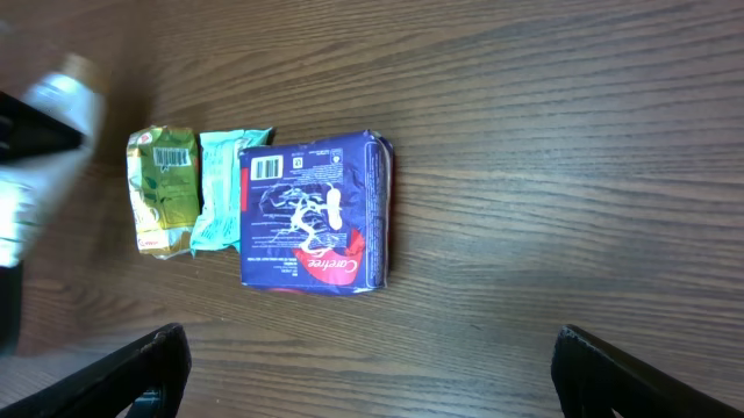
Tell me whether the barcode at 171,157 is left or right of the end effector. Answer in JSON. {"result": "left"}
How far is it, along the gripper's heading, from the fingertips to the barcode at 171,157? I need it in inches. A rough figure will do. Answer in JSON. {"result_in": 10}
